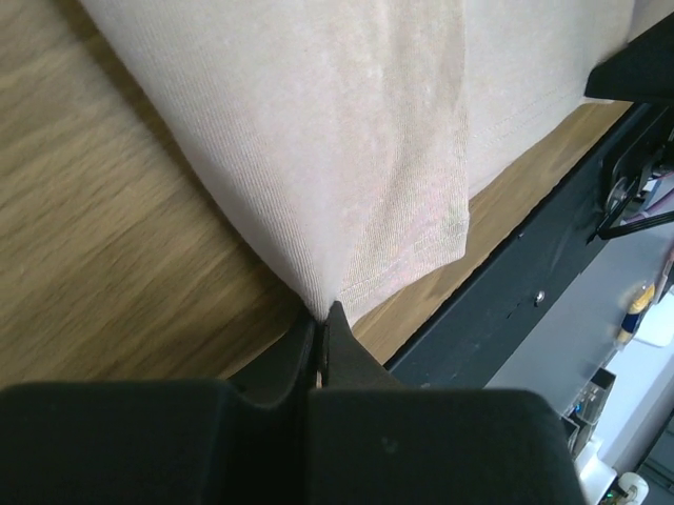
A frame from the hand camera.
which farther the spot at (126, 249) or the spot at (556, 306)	The spot at (556, 306)
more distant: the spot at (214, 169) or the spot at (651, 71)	The spot at (651, 71)
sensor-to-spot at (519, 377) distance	37.5 cm
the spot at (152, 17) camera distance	7.8 cm
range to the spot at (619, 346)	65.7 cm
